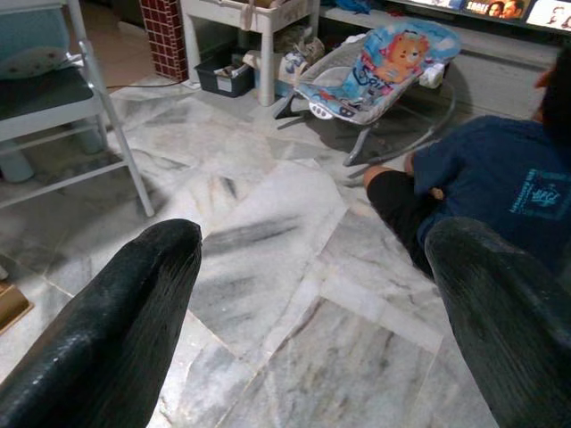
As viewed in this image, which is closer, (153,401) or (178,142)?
(153,401)

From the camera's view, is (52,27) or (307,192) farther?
(307,192)

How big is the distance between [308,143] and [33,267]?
0.977m

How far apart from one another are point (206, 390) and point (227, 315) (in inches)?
6.99

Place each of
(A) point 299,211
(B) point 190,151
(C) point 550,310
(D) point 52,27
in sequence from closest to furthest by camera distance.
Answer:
(C) point 550,310, (D) point 52,27, (A) point 299,211, (B) point 190,151

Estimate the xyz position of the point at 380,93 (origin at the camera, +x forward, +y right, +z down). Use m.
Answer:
(1.375, 0.352, -0.447)

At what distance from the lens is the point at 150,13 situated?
1593mm

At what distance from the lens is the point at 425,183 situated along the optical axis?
878mm

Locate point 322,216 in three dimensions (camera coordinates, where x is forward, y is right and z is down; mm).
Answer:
(1145, 111, 14)

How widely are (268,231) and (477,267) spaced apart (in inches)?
40.43

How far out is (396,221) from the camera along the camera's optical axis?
3.393 ft

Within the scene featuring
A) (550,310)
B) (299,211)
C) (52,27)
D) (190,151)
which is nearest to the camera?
(550,310)

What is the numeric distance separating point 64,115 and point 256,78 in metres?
0.952

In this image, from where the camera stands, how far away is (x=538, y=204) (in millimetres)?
760

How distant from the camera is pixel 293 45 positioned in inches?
61.37

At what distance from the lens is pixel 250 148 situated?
1.395 m

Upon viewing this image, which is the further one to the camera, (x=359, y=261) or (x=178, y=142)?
(x=178, y=142)

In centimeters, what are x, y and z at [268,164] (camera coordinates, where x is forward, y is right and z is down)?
(132.5, -6.4, -17.1)

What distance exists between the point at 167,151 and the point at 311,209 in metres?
0.609

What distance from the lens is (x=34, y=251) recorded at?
1027 millimetres

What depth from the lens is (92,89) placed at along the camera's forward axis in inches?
35.39

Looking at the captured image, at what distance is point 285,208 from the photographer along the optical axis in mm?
1169
